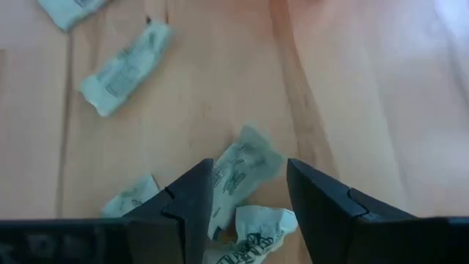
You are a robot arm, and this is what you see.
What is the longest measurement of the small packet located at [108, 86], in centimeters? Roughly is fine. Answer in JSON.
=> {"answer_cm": 6}
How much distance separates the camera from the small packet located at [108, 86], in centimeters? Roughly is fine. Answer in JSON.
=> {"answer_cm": 12}
